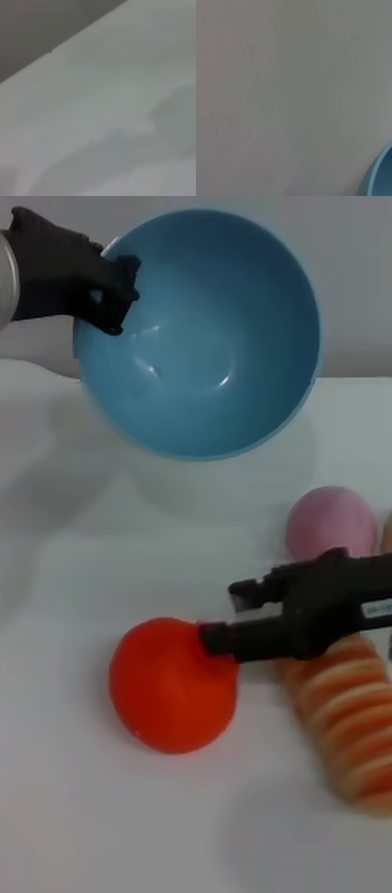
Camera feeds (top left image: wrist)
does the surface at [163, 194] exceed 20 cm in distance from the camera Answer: Yes
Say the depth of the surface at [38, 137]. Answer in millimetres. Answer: Around 452 mm
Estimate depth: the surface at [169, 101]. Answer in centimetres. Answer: Around 39 cm
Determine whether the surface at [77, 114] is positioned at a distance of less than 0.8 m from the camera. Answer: Yes
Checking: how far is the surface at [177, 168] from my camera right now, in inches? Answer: Around 13 in
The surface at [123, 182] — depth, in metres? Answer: Around 0.35 m
